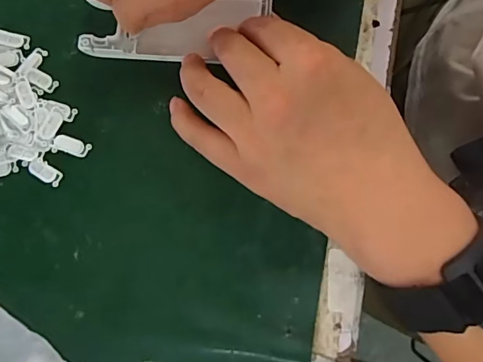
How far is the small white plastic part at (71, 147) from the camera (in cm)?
24.3
